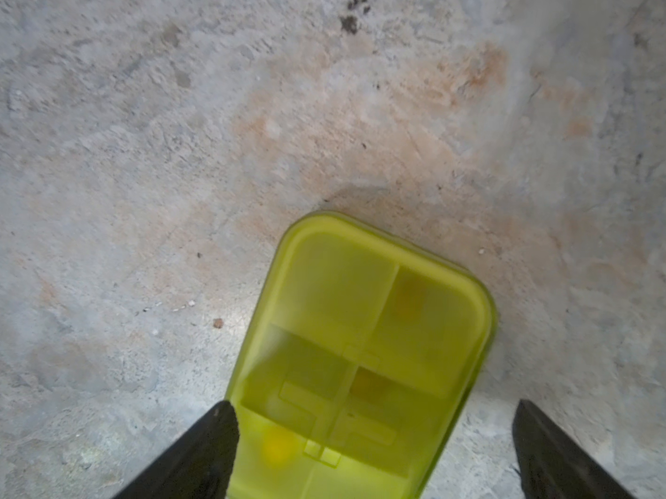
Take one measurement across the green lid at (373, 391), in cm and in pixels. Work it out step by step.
Real size ≈ 7.3 cm
Edge pixels: (244, 339), (453, 423)
Apparent size = √((453 - 244)² + (423 - 339)²) = 225 px
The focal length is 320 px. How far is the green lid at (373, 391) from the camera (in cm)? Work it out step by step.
Distance from the camera = focal length · real size / apparent size = 320 · 7.3 / 225 = 10.4 cm
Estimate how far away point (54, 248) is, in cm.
12.2
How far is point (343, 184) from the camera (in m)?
0.112
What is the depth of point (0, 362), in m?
0.130
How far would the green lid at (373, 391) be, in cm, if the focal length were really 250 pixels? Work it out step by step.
Distance from the camera = focal length · real size / apparent size = 250 · 7.3 / 225 = 8.1 cm
